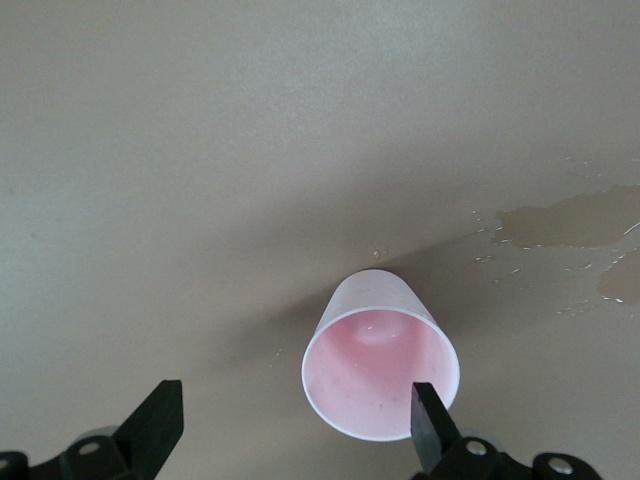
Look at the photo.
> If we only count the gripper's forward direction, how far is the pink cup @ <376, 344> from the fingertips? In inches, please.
3.9
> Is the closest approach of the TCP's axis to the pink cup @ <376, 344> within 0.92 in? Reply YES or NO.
NO.
